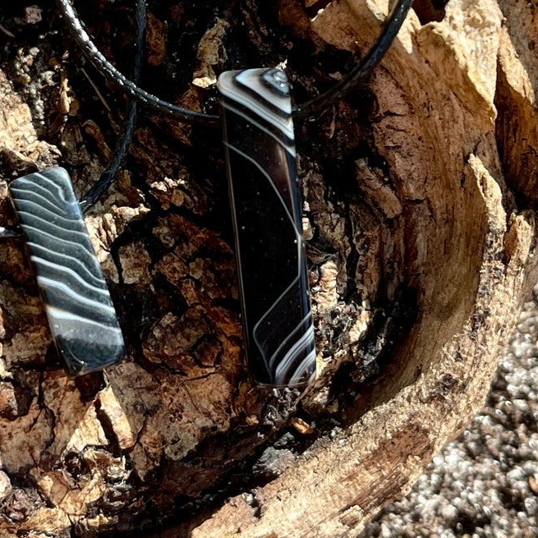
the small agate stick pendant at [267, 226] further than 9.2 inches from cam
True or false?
false

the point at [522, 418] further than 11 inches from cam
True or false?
false

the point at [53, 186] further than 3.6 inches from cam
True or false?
true

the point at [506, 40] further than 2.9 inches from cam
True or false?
true

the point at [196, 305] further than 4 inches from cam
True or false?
true

